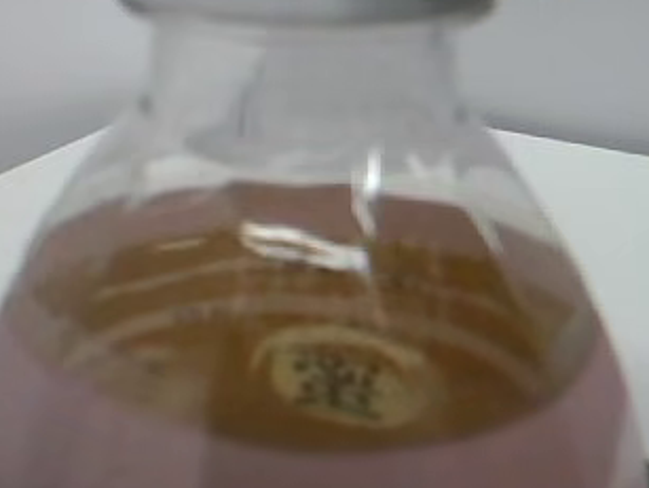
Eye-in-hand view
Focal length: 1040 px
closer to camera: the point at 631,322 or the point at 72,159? The point at 631,322, I think.
